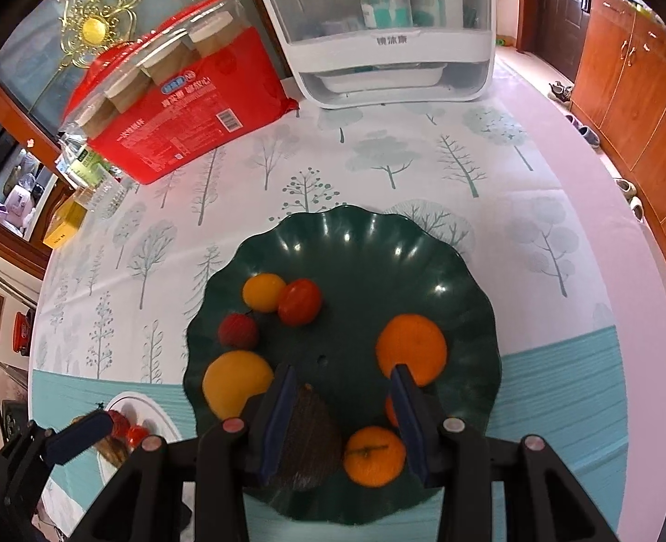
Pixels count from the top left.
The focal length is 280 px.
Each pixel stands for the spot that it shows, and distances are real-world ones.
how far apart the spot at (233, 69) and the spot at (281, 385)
That's roughly 35.1 cm.

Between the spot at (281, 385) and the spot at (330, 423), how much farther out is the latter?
Roughly 5.2 cm farther from the camera.

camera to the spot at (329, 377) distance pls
That's 19.3 cm.

